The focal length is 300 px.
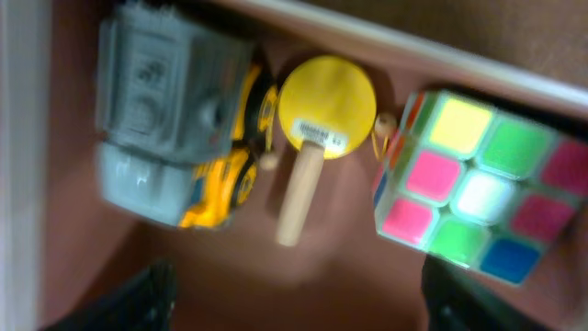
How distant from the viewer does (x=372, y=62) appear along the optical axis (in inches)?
5.91

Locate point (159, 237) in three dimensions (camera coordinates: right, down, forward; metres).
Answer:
(-0.092, 0.051, 0.207)

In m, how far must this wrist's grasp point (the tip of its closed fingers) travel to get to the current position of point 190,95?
0.07

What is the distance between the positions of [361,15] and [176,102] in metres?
0.10

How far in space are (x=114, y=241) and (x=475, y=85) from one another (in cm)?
19.3

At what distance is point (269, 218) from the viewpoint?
0.611 ft

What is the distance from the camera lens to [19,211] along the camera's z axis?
112mm

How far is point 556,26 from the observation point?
0.443ft

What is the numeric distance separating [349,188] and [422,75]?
0.07m

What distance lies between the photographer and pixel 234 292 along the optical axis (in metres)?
0.21

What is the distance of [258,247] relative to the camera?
0.19m

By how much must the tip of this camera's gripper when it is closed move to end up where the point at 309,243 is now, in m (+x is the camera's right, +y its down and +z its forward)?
(0.011, 0.014, 0.091)

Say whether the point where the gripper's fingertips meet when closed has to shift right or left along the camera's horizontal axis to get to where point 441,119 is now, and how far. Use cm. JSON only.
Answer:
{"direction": "right", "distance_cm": 5.1}

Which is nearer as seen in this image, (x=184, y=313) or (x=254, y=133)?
(x=254, y=133)

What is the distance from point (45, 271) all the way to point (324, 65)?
0.530 feet

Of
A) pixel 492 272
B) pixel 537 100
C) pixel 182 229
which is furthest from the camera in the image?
pixel 182 229

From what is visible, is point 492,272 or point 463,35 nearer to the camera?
point 492,272

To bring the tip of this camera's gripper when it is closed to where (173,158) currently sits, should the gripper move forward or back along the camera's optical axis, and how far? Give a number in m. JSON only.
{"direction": "forward", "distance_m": 0.019}

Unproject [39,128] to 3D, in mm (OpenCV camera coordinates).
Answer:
(-92, -13, 108)

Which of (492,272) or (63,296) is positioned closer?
(492,272)

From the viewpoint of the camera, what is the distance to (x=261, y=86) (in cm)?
14.3

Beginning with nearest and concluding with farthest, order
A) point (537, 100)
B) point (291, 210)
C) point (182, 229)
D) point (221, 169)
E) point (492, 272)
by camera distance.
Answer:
point (537, 100) < point (492, 272) < point (221, 169) < point (291, 210) < point (182, 229)

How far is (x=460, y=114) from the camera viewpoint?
99 millimetres

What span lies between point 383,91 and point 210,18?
0.297ft

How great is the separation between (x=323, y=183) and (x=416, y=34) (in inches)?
3.58

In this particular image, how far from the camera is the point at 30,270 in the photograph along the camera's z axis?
0.12m

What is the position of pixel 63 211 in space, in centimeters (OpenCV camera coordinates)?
(-10.0, 2.0, 13.0)
